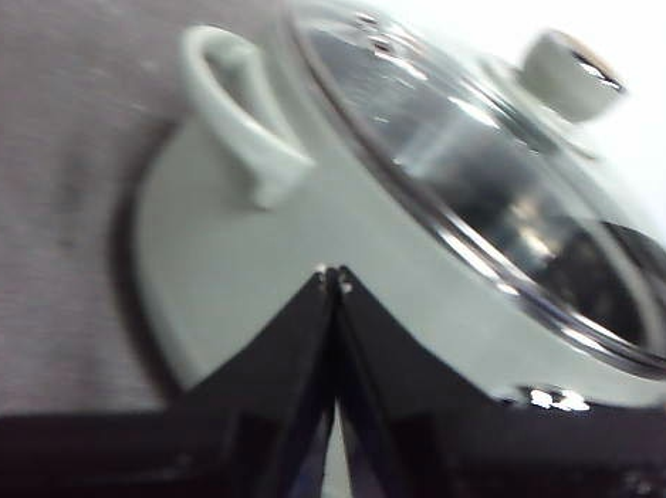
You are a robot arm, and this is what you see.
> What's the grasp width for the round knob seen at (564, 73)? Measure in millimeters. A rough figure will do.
28
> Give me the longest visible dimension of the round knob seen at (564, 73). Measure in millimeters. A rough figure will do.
40
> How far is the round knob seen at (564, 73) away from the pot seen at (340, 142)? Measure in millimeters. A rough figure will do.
114
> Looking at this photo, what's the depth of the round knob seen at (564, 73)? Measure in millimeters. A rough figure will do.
264
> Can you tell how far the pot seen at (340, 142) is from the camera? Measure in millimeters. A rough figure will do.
203
